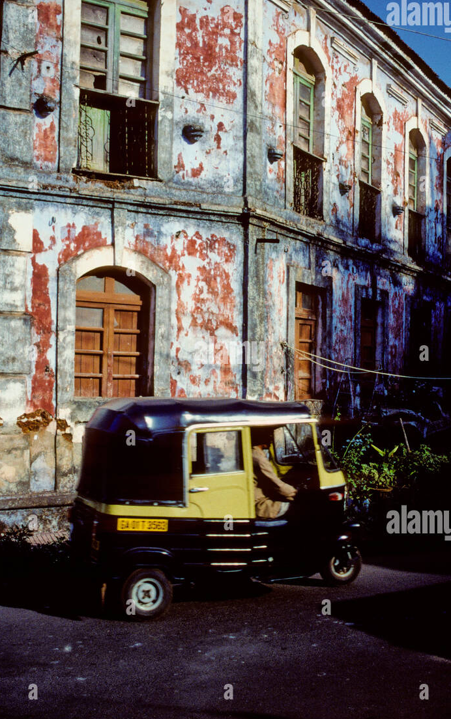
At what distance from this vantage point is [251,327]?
1137cm

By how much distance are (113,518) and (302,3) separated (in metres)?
10.5

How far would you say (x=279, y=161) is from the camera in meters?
12.4

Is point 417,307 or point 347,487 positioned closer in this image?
point 347,487

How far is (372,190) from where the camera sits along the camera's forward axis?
15782 millimetres

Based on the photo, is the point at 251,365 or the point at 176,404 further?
the point at 251,365

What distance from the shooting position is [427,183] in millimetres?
18512

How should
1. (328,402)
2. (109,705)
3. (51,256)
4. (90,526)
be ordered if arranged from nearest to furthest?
1. (109,705)
2. (90,526)
3. (51,256)
4. (328,402)

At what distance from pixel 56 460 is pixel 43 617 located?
3.48m

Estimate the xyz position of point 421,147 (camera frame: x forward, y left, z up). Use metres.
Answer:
(18.36, -4.93, 5.33)

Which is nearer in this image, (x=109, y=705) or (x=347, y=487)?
(x=109, y=705)

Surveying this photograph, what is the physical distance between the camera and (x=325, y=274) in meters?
13.7

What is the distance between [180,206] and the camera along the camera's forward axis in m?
10.8

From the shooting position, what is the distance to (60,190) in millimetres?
9949

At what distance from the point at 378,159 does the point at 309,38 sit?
373 cm

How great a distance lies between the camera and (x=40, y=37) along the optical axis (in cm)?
994

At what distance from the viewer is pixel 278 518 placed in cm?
694

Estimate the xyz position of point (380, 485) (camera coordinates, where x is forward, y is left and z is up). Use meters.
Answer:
(10.66, -2.30, -1.87)

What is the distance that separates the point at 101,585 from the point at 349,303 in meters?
9.44

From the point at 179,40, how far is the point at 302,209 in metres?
3.68

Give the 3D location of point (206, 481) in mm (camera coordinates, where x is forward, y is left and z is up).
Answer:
(6657, 172, -1131)

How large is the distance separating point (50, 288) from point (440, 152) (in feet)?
43.8

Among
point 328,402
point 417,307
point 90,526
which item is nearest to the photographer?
point 90,526
